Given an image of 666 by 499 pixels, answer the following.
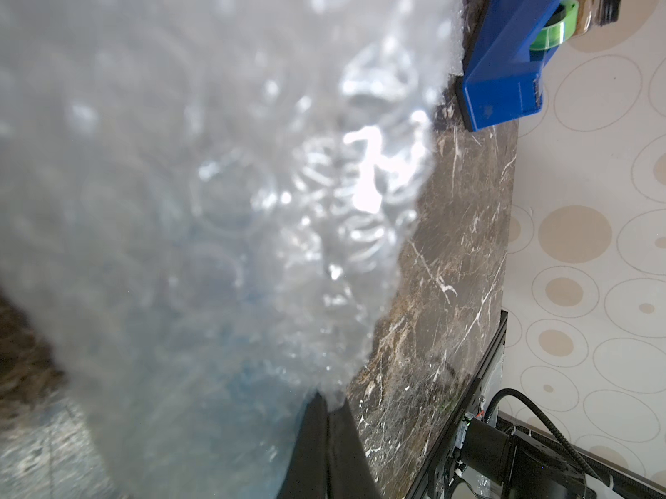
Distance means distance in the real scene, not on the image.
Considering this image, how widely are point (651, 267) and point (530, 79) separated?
1.553ft

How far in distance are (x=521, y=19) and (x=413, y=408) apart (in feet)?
1.256

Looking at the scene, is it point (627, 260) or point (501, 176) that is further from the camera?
point (627, 260)

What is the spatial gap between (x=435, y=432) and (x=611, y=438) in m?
0.513

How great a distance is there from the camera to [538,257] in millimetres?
587

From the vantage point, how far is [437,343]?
0.343 meters

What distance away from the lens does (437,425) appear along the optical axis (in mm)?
383

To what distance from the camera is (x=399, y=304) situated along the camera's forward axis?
0.255m

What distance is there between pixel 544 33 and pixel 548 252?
17.02 inches

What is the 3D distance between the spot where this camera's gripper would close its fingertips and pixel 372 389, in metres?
0.159

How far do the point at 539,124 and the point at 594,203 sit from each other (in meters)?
0.166

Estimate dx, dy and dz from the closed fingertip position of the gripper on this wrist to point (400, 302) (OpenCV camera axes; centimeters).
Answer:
(6.3, -0.5, 15.9)

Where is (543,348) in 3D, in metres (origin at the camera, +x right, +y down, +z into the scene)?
(0.465, 0.205, 0.629)

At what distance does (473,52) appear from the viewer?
0.284 m

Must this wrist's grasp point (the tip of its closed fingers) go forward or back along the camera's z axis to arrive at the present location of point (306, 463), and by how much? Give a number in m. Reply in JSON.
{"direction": "back", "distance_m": 0.031}

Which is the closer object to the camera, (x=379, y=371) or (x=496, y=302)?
(x=379, y=371)

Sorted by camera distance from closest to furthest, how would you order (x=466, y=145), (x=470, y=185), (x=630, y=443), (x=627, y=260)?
(x=466, y=145) → (x=470, y=185) → (x=627, y=260) → (x=630, y=443)

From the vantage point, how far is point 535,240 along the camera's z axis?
58.2cm

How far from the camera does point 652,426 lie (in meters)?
0.551

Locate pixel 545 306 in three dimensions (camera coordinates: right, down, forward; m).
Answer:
(0.450, 0.113, 0.603)

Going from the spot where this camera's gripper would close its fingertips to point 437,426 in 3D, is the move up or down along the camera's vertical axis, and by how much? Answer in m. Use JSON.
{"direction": "down", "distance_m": 0.177}

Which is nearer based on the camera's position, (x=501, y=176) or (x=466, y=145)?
(x=466, y=145)

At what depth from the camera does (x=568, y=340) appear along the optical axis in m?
0.596

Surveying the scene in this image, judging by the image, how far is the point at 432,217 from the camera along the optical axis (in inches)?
11.05

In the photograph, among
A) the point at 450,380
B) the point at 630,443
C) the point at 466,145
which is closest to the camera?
the point at 466,145

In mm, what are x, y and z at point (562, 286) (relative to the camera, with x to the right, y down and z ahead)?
(463, 70, 576)

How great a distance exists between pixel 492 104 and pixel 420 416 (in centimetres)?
32.7
